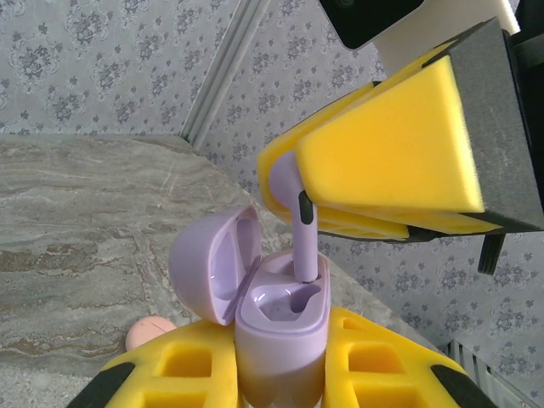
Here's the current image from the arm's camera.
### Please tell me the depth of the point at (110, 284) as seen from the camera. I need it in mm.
350 mm

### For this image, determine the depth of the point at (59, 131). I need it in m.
0.548 m

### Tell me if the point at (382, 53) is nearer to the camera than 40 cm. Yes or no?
yes

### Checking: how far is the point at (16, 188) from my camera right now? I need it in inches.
15.3 in

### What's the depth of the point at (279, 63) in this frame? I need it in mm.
711 mm

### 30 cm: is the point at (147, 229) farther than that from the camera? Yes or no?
yes

